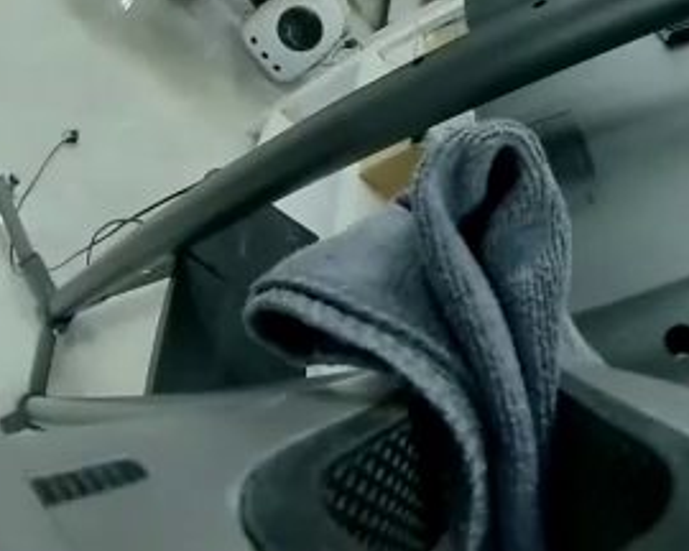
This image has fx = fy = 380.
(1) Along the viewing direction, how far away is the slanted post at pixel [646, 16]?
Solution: From the viewpoint of this photo, the slanted post at pixel [646, 16] is 5.5 inches away.
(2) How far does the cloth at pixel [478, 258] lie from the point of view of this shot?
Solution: The photo places the cloth at pixel [478, 258] at a depth of 3.3 inches.
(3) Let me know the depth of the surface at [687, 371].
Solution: From the viewpoint of this photo, the surface at [687, 371] is 3.2 inches away.
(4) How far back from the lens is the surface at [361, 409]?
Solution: The distance from the camera to the surface at [361, 409] is 3.4 inches.
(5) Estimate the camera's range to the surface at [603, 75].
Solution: From where the picture was taken, the surface at [603, 75] is about 8.7 inches away.
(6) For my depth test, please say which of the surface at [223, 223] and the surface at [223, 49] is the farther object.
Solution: Of the surface at [223, 223] and the surface at [223, 49], the one farther from the camera is the surface at [223, 49].
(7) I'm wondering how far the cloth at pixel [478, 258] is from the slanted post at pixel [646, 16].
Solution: The slanted post at pixel [646, 16] and the cloth at pixel [478, 258] are 8.2 inches apart.
